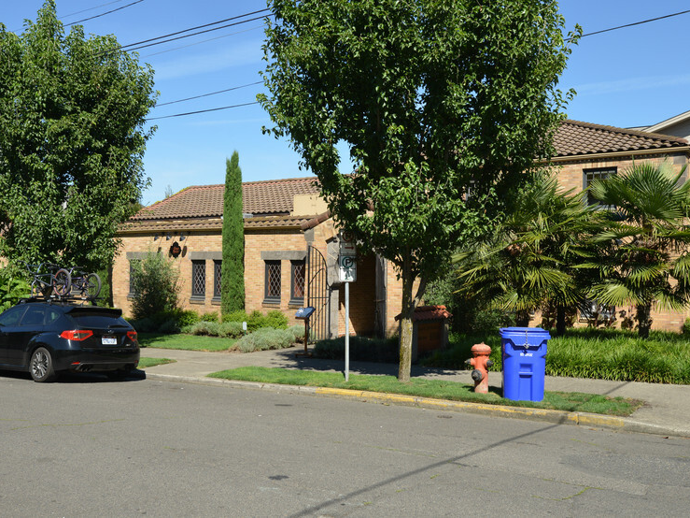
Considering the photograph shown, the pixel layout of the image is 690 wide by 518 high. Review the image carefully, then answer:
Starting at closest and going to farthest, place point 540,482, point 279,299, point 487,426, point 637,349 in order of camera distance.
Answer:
1. point 540,482
2. point 487,426
3. point 637,349
4. point 279,299

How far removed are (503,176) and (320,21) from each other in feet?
13.2

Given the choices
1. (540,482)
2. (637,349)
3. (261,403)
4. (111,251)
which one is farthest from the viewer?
(111,251)

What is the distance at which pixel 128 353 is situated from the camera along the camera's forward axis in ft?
43.7

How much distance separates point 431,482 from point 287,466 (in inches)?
55.8

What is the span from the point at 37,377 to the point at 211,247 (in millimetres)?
12310

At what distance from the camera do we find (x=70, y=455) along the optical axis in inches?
276

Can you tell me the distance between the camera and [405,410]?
10553 millimetres

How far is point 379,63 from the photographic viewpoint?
10.9 meters

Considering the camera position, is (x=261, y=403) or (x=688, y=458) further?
(x=261, y=403)

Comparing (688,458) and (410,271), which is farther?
(410,271)

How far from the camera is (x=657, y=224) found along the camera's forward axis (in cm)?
1442

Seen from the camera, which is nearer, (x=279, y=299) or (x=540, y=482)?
(x=540, y=482)

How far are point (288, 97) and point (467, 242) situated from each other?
476 centimetres

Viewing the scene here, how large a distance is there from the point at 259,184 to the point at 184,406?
2177 centimetres

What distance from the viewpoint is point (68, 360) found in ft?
41.3

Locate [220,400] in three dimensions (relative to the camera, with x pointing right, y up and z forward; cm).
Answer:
(-199, -227, 1119)

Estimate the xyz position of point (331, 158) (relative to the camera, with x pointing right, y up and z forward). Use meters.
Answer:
(-0.22, 1.67, 11.57)

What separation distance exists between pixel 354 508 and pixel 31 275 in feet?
49.0

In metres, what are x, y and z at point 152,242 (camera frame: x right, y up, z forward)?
(-7.28, 0.62, 26.46)

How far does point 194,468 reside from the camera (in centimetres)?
656

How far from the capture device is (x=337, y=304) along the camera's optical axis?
20.2 meters

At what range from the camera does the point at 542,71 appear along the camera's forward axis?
11043 millimetres
